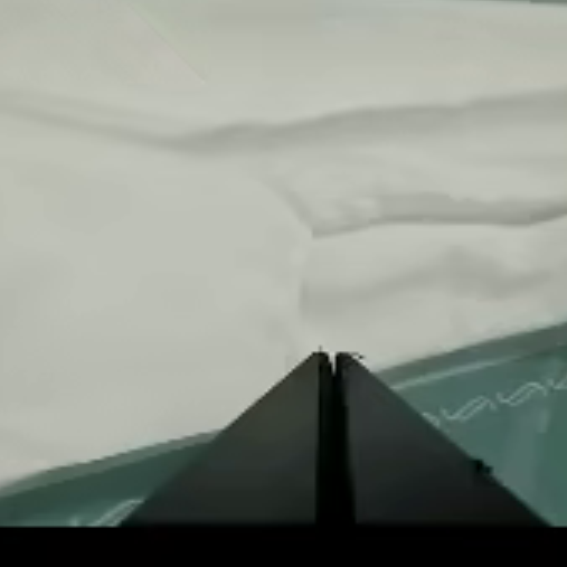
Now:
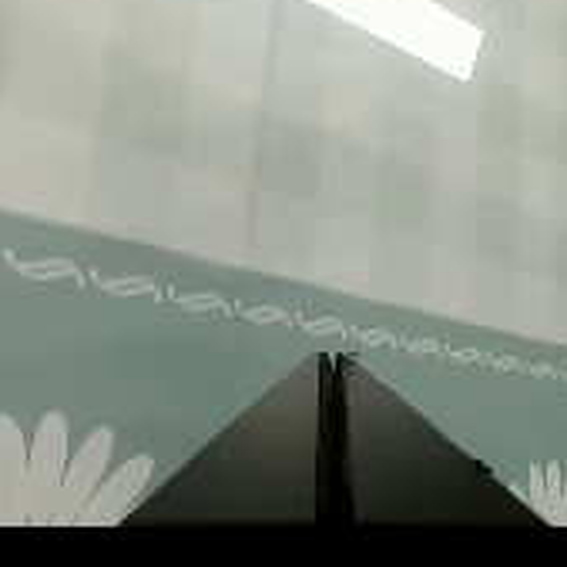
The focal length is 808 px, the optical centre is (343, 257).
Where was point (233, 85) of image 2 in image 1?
[184, 237]
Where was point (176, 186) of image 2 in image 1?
[151, 386]
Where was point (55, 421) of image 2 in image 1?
out of view
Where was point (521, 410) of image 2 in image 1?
out of view
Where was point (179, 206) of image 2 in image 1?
[162, 405]
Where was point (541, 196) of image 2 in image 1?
out of view
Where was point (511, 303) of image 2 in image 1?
out of view
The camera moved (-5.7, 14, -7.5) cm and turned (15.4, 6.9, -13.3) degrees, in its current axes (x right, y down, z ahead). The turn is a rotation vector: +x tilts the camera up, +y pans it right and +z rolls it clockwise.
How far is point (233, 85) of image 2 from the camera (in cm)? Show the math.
Same point in image 1: (184, 237)
Lens distortion: small
With the camera's turn undone = (184, 237) rotated by (-15.4, -6.9, 13.3) degrees = (59, 409)
Shift in y = 409 − 85 = 324 px
Pixels from centre = 409 − 257 = 152 px
Depth = (focal length × move down − pixels from centre × move ahead) / shift = (808 × 14 − 152 × (-7.5)) / 324 = (11312 − (-1140)) / 324 = 12452 / 324 = 38.4 cm
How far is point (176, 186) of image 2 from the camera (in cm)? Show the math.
Same point in image 1: (151, 386)
Lens distortion: small
With the camera's turn undone = (151, 386) rotated by (-15.4, -6.9, 13.3) degrees = (-30, 566)
Shift in y = 566 − 186 = 380 px
Pixels from centre = 566 − 257 = 309 px
Depth = (focal length × move down − pixels from centre × move ahead) / shift = (808 × 14 − 309 × (-7.5)) / 380 = (11312 − (-2317.5)) / 380 = 13629.5 / 380 = 35.9 cm
